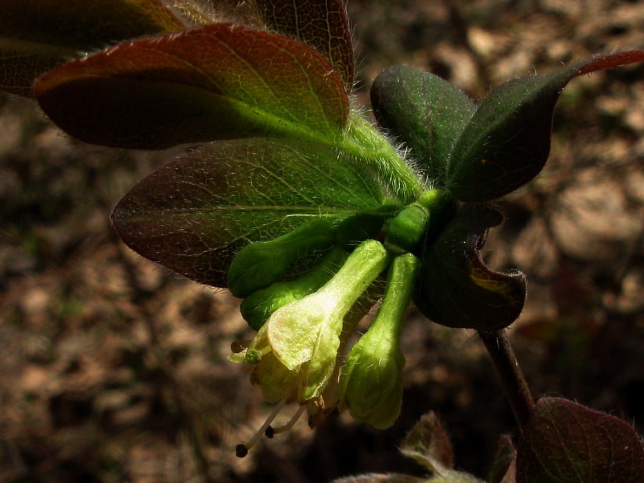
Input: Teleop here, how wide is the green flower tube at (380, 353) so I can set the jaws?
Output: 0.004 m
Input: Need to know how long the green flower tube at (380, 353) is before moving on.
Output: 0.014 m
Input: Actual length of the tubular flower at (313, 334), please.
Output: 0.015 m
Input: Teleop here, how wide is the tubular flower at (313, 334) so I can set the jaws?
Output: 0.006 m
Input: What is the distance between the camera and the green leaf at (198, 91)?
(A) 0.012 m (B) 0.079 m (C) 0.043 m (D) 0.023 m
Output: (B)
